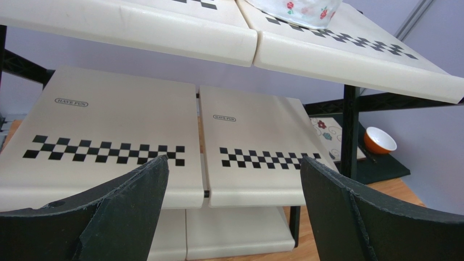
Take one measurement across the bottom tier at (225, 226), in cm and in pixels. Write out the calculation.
True size: about 22.3 cm
Endpoints: (186, 230), (286, 222)
Size in pixels = sqrt((286 - 186)^2 + (230 - 222)^2) = 100 px
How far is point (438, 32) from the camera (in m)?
0.764
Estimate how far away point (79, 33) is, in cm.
13.2
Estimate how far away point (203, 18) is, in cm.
15.3
